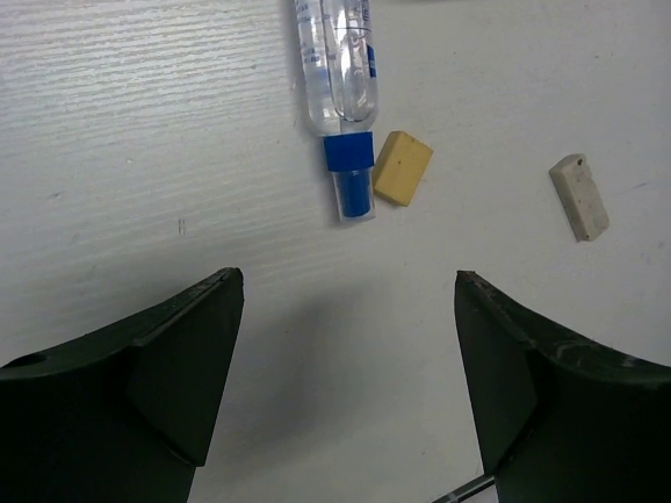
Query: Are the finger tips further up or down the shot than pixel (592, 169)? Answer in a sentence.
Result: The finger tips are further down in the shot.
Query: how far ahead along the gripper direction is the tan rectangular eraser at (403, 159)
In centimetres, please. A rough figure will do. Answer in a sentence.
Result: Moving straight along its axis, the tool tip reaches the level of the tan rectangular eraser at (403, 159) after 9 cm.
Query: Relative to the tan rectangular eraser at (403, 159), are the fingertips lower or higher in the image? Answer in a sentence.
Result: The fingertips are lower in the image.
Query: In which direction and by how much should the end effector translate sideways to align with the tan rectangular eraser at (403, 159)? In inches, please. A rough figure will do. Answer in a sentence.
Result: The left/right gap between the gripper fingers and the tan rectangular eraser at (403, 159) measures 1 in right.
